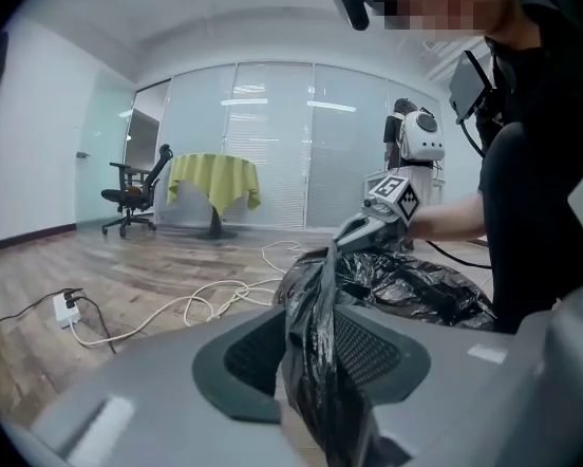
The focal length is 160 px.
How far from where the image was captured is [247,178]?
4.547 ft

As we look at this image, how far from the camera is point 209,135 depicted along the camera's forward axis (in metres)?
1.874

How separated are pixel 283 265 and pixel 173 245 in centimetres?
96.8

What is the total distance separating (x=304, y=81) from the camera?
1681 millimetres

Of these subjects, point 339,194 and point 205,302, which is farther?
point 339,194

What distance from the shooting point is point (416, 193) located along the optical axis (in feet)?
0.820

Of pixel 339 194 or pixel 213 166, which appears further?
pixel 339 194

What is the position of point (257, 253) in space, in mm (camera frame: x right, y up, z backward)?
(-249, -142, -1145)

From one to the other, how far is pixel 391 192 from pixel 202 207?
2303 millimetres

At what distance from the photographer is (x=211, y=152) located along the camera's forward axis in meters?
1.919

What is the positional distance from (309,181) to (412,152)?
49.23 inches

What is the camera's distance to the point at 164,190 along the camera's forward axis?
6.576 ft

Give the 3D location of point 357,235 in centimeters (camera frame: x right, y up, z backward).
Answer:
(12.1, -0.3, -27.6)

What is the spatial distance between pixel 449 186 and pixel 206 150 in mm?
3282

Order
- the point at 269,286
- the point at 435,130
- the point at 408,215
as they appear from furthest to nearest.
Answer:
1. the point at 435,130
2. the point at 269,286
3. the point at 408,215

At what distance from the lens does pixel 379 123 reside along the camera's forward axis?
5.744 ft

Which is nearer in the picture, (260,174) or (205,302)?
(205,302)

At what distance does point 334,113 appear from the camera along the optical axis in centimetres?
177.0

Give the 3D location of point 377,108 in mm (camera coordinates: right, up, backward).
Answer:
(1189, 1793, -1705)

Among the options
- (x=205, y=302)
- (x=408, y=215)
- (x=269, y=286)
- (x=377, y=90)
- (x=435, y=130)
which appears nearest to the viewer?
(x=408, y=215)

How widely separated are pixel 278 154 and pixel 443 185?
2093 mm

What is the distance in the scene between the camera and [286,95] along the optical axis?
1741mm

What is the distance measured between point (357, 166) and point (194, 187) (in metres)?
2.226
